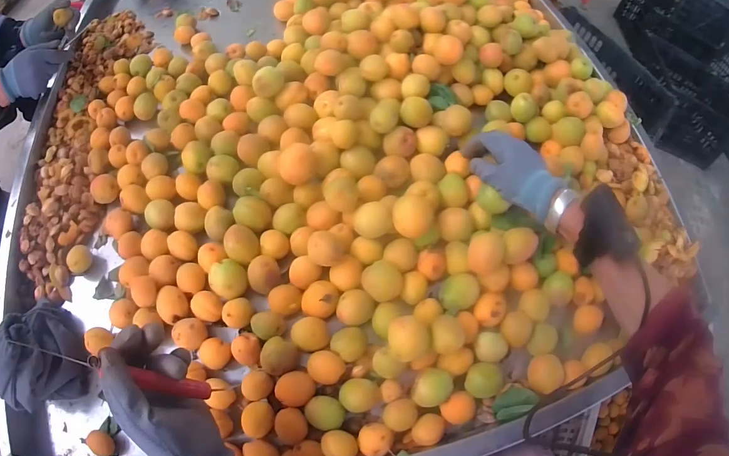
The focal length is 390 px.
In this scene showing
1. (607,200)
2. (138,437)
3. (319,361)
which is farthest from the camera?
(319,361)

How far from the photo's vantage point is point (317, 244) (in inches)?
16.30

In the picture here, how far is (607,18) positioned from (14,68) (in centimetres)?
231.0

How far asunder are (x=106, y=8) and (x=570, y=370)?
113.1 centimetres

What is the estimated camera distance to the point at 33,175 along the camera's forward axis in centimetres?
43.0

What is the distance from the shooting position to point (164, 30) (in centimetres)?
63.5

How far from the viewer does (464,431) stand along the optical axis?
1.242 feet

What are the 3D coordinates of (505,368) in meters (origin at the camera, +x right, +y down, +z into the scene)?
(0.171, 0.172, 0.424)

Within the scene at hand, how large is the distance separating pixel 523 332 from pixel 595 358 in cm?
11.7

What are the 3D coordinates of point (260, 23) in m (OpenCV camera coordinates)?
(-0.206, -0.403, 0.666)

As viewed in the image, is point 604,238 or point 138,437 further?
point 604,238

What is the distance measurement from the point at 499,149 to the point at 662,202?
0.35 metres

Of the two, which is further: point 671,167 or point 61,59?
point 671,167

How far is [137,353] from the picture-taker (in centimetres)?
25.3

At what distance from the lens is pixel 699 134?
3.468 feet

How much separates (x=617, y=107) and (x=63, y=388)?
2.891 feet

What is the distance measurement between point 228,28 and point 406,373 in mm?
664

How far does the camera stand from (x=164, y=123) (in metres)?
0.49

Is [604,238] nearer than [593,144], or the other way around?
[604,238]

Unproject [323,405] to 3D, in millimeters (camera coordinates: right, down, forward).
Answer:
(-40, 183, 364)

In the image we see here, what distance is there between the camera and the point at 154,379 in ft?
0.82

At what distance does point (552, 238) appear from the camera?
462mm

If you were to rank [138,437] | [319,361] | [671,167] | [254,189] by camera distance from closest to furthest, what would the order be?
1. [138,437]
2. [319,361]
3. [254,189]
4. [671,167]
